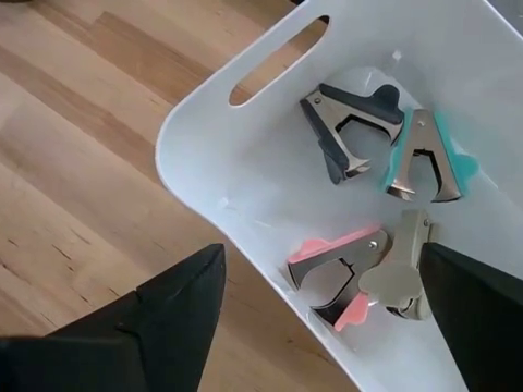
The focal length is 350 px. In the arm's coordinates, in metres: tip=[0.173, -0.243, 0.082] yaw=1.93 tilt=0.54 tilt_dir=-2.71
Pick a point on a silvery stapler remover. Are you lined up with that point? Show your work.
Silvery stapler remover: at (330, 105)
Where the gripper would land: (322, 256)
Offset right in the picture ≈ 0.006 m
Offset up in the picture ≈ 0.082 m
Picture right, in the arm's axes = (cos(yaw), sin(yaw)) = (cos(1.93), sin(1.93)) = (-0.352, 0.936)
Picture up, in the arm's axes = (-sin(yaw), cos(yaw)) = (-0.936, -0.352)
Move = offset right × picture right + offset up × picture up = 0.006 × (-0.352, 0.936) + 0.082 × (-0.936, -0.352) = (-0.079, -0.023) m
Target = tip + move = (0.173, -0.243) + (-0.079, -0.023) = (0.094, -0.266) m
Distance to move = √((-0.079)² + (-0.023)²) = 0.082 m
Lined up (within 0.02 m)? 0.082 ≥ 0.02, so no
